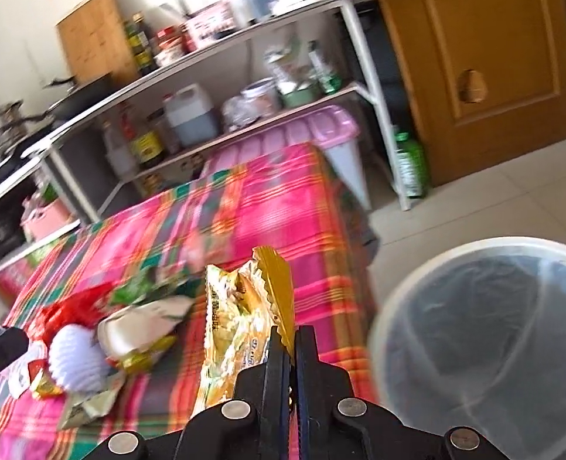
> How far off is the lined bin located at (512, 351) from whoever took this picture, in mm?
Roughly 336 millimeters
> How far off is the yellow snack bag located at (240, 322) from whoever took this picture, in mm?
Roughly 144 millimeters
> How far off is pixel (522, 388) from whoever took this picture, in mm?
Roughly 322 millimeters
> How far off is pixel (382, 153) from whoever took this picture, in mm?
Roughly 1320 millimeters
